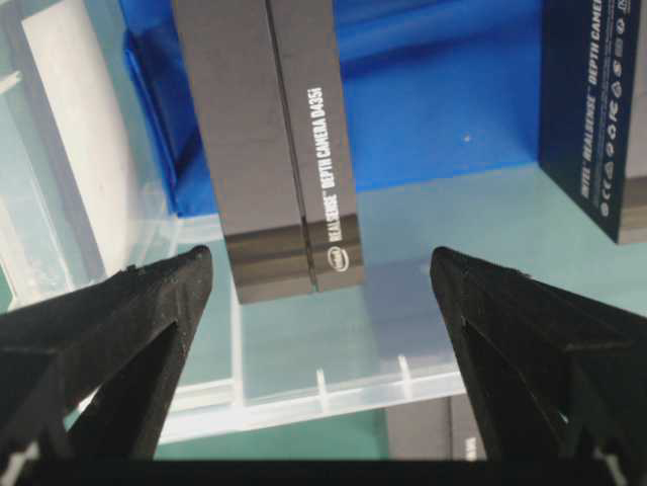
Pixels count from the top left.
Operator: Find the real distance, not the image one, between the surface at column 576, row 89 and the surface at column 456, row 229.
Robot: That's roughly 84 millimeters.
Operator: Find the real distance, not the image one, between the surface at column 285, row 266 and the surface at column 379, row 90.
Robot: That's roughly 112 millimeters.
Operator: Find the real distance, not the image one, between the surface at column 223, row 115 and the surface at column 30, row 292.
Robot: That's roughly 87 millimeters.
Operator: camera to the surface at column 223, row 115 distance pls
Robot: 227 millimeters, roughly.
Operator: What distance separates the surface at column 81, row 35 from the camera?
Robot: It's roughly 232 millimeters from the lens.
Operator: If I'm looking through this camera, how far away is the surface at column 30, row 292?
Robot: Its depth is about 200 millimeters.
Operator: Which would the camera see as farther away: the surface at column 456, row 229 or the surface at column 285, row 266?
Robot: That would be the surface at column 456, row 229.
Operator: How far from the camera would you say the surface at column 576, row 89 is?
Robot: The camera is 281 millimeters from the surface at column 576, row 89.
